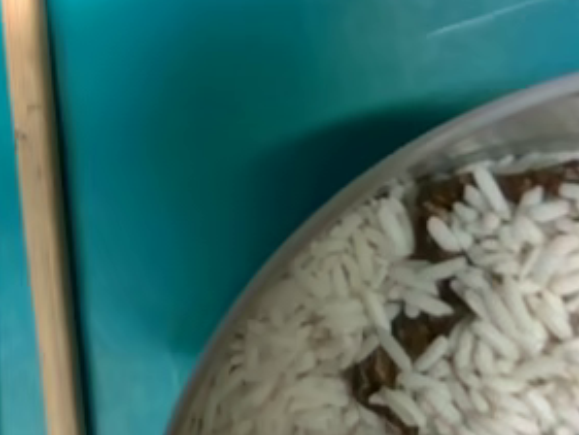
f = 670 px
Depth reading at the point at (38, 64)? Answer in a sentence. The z-distance from the camera to the point at (38, 64) is 104 mm.
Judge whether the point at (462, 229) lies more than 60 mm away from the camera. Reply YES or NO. YES.
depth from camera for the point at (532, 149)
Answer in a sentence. The depth of the point at (532, 149) is 107 mm.
